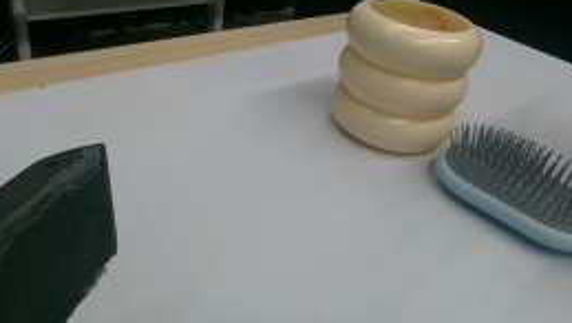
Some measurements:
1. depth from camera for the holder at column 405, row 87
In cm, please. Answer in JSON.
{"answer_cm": 33.4}
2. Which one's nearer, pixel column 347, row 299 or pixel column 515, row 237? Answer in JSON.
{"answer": "pixel column 347, row 299"}
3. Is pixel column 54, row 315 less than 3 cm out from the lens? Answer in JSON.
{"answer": false}
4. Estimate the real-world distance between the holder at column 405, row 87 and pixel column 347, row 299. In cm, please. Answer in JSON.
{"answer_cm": 15.7}
